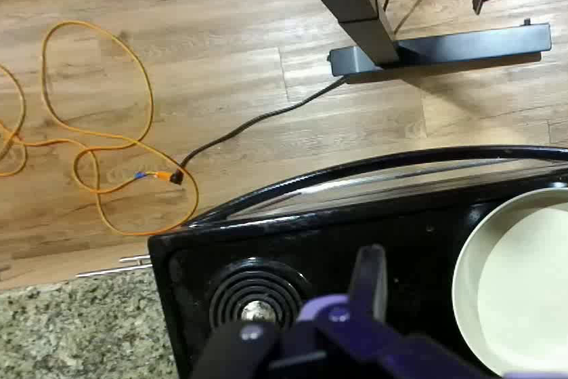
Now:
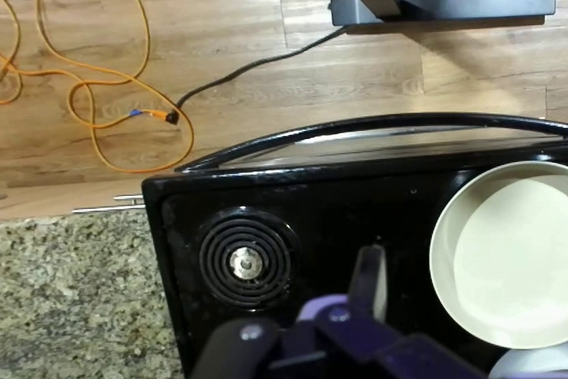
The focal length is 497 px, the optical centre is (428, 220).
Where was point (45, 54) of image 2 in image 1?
[50, 124]
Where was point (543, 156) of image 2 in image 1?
[562, 184]
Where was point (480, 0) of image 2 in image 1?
[476, 41]
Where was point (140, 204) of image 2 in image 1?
[146, 264]
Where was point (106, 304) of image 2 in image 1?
[112, 372]
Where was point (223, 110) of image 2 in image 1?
[227, 167]
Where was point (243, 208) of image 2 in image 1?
[253, 259]
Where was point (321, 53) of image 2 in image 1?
[322, 104]
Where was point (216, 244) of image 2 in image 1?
[226, 299]
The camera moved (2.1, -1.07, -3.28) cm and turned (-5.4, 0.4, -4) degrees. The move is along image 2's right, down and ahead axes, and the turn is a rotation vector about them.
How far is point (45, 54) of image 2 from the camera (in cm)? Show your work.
Match in image 1: (50, 124)
Lens distortion: small
Without the rotation = (50, 124) rotated by (5.4, -0.4, 4) degrees = (44, 46)
Disparity in y = 46 − 54 = -8 px, too small to triangulate
Depth ≈ 158.1 cm
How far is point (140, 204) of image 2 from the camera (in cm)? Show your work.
Match in image 1: (146, 264)
Lens distortion: small
Without the rotation = (146, 264) rotated by (5.4, -0.4, 4) degrees = (141, 197)
Disparity in y = 197 − 204 = -7 px, too small to triangulate
Depth ≈ 85.1 cm
